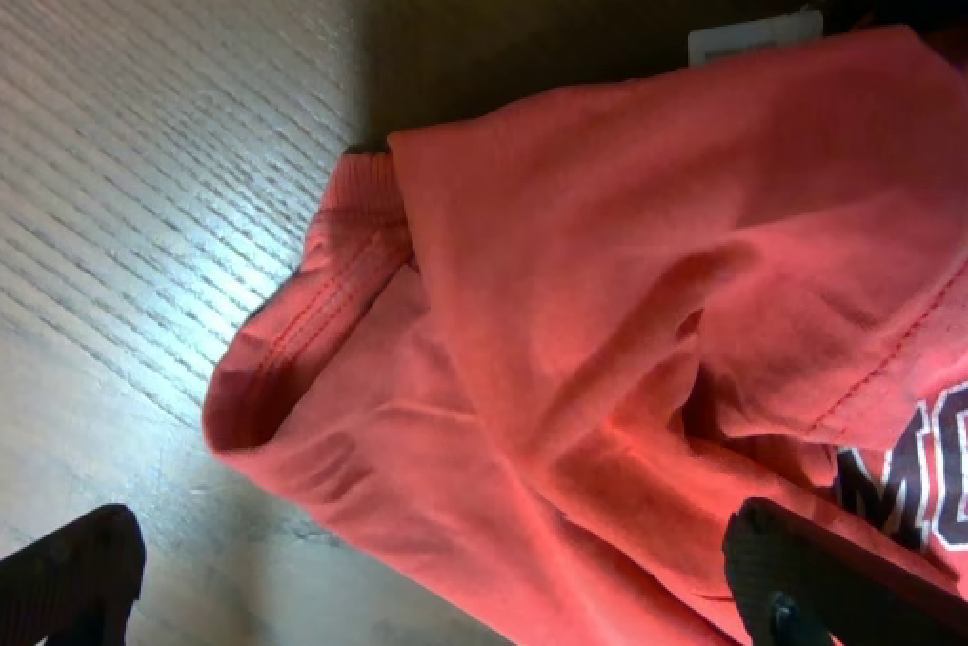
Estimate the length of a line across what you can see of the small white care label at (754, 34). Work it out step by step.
True span ~ 3.1 cm
Endpoints: (688, 49), (822, 20)
Span in pixels = sqrt((822 - 688)**2 + (49 - 20)**2) = 137 px
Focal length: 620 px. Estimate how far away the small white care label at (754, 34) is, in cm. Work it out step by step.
Depth = focal length * true span / span in pixels = 620 * 3.1 / 137 = 14.0 cm
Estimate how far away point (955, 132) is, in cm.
11.7
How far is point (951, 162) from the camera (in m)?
0.117
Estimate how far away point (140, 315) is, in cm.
17.3
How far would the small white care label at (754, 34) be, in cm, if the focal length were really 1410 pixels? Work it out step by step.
Depth = focal length * true span / span in pixels = 1410 * 3.1 / 137 = 31.9 cm
